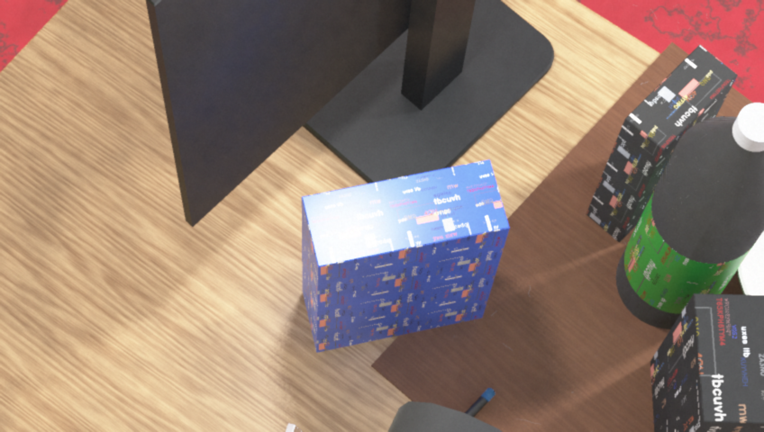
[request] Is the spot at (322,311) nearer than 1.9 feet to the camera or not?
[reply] No
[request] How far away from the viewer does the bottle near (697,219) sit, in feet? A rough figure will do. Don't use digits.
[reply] Four feet
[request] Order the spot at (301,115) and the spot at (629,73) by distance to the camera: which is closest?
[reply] The spot at (301,115)
